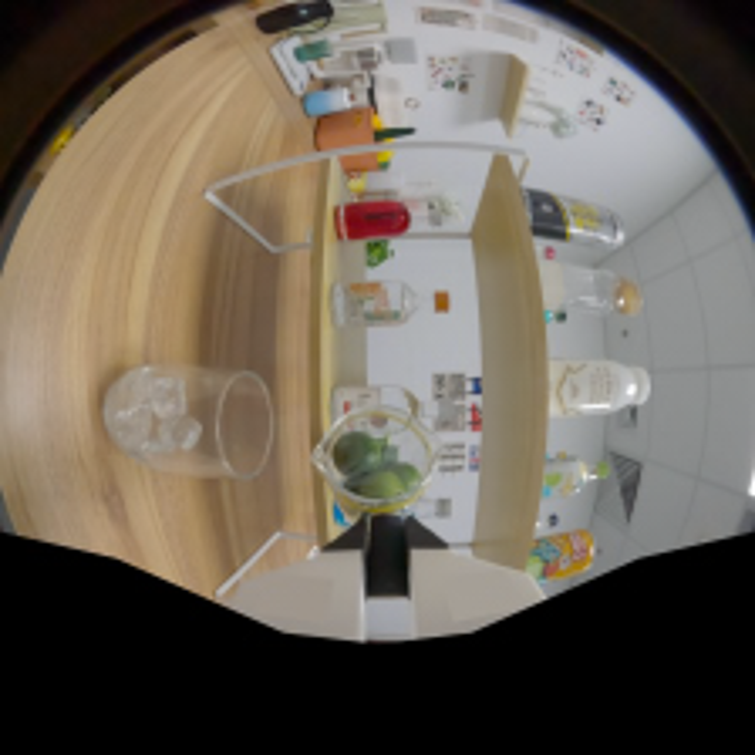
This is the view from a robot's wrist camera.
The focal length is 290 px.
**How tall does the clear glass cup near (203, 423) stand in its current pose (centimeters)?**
13.8

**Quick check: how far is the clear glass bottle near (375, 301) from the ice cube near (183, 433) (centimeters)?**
16.7

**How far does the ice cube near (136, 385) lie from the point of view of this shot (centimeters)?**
13.8

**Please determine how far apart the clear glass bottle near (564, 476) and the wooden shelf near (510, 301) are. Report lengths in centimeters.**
16.6

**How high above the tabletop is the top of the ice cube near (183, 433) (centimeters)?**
12.6

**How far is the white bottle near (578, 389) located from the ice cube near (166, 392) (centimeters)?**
29.0

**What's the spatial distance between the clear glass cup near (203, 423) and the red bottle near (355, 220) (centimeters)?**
21.1

